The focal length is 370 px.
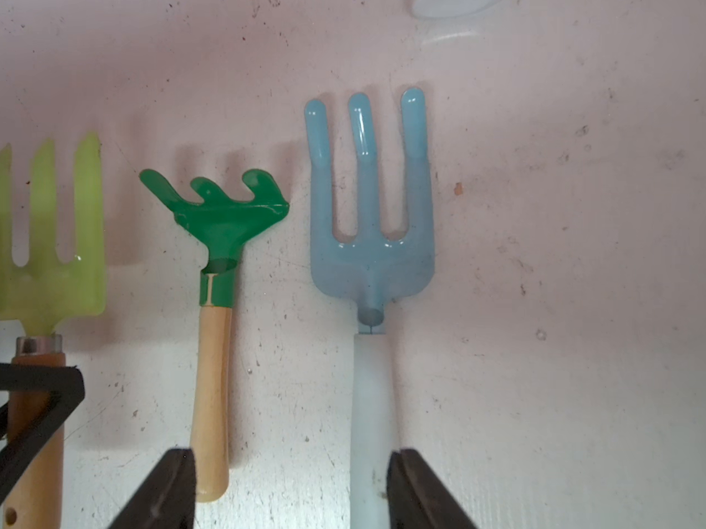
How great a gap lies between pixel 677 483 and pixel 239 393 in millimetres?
205

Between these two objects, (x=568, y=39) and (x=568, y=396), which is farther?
(x=568, y=39)

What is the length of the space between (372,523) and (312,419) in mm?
52

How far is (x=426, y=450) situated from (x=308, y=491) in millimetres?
64

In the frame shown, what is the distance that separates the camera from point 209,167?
0.220 meters

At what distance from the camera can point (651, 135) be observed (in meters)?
0.205

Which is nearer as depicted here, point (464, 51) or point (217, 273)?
point (217, 273)

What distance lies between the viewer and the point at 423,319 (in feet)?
0.658

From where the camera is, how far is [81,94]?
0.235 metres

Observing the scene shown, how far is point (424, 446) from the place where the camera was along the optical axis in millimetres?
193

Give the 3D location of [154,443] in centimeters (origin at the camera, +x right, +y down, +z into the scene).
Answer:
(-11.5, 9.6, 20.2)

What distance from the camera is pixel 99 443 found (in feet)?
0.669

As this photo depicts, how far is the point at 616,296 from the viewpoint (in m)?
0.196

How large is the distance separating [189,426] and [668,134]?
28.4 centimetres

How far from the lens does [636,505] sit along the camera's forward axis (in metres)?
0.185

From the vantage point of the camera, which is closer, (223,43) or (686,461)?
(686,461)

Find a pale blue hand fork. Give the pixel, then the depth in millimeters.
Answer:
(370, 284), 193 millimeters

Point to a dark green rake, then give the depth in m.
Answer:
[214, 324], 0.189 m

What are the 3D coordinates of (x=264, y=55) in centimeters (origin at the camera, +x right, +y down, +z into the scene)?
(-5.7, -12.3, 22.7)
